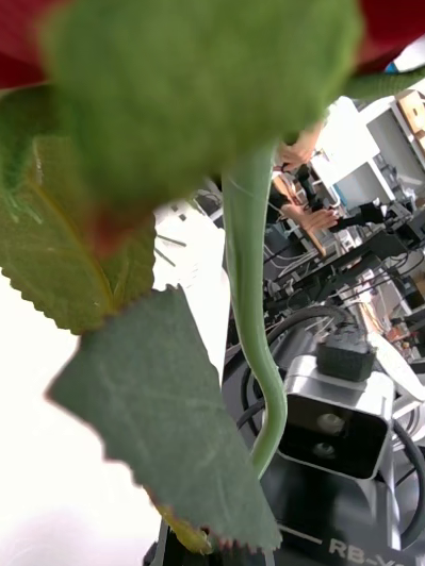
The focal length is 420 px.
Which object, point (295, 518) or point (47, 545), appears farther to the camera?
point (47, 545)

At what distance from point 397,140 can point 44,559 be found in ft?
14.745

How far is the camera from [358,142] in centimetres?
329.7

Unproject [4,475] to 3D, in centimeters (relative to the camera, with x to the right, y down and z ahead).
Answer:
(-18.7, 17.3, 36.7)

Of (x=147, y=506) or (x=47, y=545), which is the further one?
(x=147, y=506)

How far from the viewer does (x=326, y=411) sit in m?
0.150

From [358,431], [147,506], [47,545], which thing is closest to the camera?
[358,431]

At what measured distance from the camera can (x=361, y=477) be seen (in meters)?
0.153

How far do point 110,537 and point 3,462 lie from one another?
0.138m

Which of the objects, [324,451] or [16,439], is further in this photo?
[16,439]

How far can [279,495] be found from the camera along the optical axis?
0.171m

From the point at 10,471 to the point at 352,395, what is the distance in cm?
34.9

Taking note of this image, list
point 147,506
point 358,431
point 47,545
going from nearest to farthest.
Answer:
1. point 358,431
2. point 47,545
3. point 147,506

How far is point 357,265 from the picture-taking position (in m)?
0.913

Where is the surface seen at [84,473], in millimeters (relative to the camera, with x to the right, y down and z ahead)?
(-135, 203, 434)

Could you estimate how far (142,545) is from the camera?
442mm

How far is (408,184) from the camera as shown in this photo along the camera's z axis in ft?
13.512

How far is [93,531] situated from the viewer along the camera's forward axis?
40.6 centimetres

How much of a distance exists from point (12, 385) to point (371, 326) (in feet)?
8.819

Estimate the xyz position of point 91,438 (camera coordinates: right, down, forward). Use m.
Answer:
(-0.138, 0.177, 0.466)

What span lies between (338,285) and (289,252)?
10.964 ft

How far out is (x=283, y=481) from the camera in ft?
0.579

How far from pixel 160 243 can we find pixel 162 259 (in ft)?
0.148
